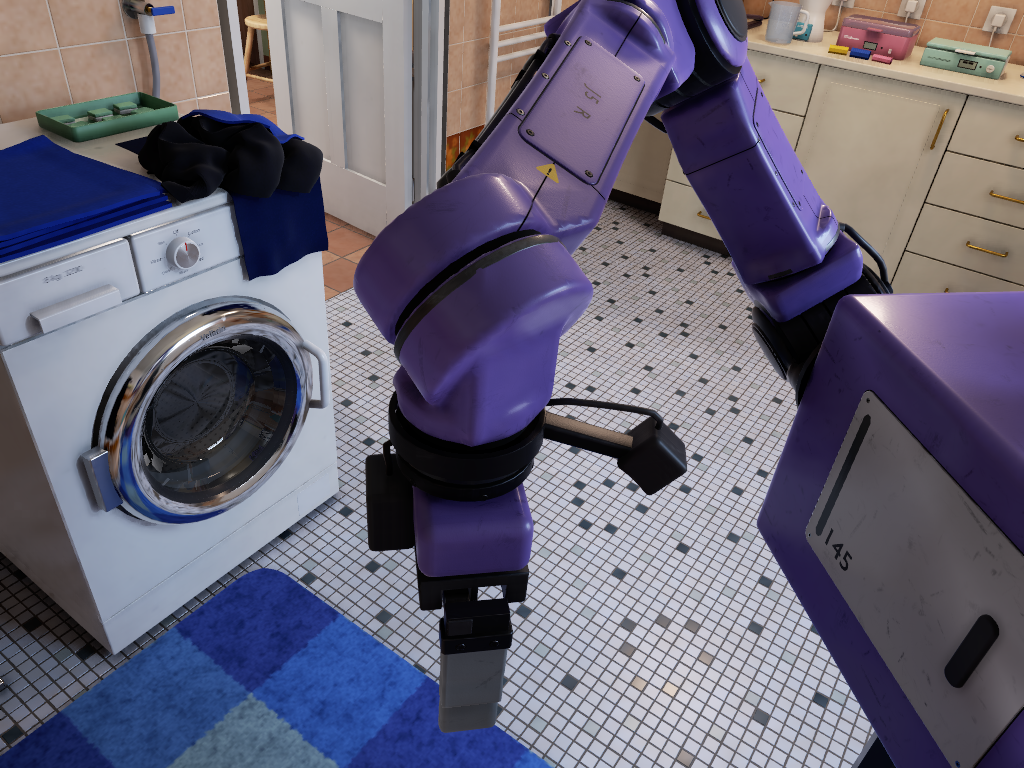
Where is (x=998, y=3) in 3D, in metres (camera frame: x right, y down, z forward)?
(1.738, -1.359, 2.722)

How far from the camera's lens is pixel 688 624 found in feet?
5.464

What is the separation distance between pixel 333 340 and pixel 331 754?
1395mm

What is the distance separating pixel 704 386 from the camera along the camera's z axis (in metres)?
2.421

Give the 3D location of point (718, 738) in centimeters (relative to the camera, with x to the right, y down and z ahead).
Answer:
(39.4, 67.7, 145.5)

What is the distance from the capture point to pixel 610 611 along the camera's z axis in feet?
5.505

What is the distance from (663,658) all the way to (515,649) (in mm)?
310

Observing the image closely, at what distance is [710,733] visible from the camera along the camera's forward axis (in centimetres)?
146.2

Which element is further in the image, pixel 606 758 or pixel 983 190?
pixel 983 190

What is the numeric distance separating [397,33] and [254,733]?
7.143ft

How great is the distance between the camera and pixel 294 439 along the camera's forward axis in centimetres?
159.7

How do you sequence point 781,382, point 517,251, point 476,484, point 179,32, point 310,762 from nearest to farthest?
point 517,251 → point 476,484 → point 310,762 → point 179,32 → point 781,382

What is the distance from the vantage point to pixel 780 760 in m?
1.429

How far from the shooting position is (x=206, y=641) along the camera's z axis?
1.531 metres

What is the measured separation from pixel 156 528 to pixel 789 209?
1.300m

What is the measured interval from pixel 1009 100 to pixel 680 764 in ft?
7.344

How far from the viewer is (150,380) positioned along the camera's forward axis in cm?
124.2

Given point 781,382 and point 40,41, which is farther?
point 781,382

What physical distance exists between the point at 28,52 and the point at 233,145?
2.126ft

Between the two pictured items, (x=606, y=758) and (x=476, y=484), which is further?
(x=606, y=758)

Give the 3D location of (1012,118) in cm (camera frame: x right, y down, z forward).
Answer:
(158.0, -83.8, 240.6)

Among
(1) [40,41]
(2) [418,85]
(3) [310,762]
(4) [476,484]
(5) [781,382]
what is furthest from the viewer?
(2) [418,85]

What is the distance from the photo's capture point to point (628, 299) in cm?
285.4
